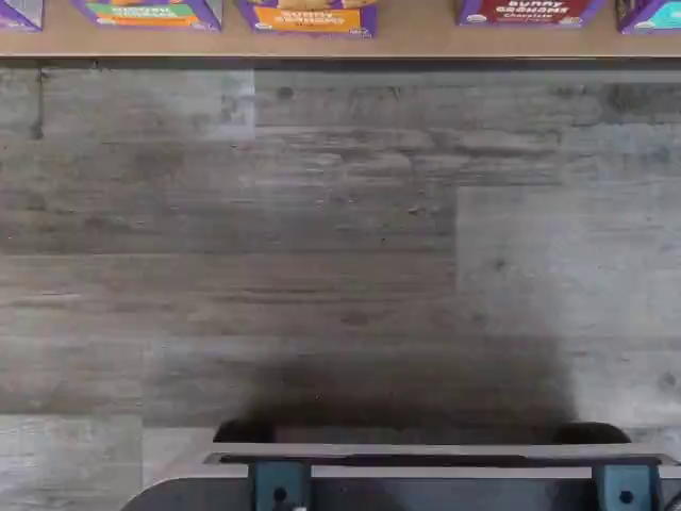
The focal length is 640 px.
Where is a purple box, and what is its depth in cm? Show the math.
Position in the image: (351, 18)
Edges: (246, 19), (376, 19)
Size in the image = 376 - 246 = 130 px
Actual size ≈ 13.6 cm
Depth = focal length × actual size / size in the image = 640 × 13.6 / 130 = 67.0 cm
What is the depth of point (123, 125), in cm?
79.7
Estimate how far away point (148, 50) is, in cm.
72.3
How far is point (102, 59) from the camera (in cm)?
79.6
